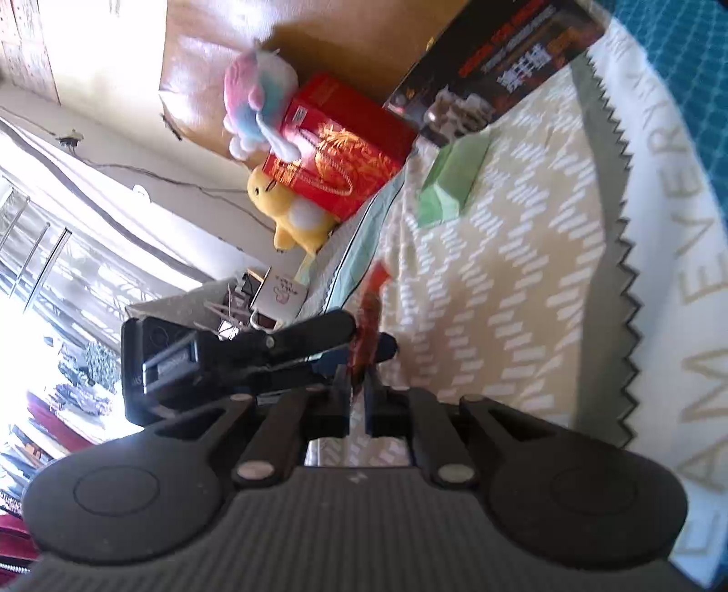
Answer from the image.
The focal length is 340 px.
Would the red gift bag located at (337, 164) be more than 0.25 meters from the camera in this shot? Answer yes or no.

Yes

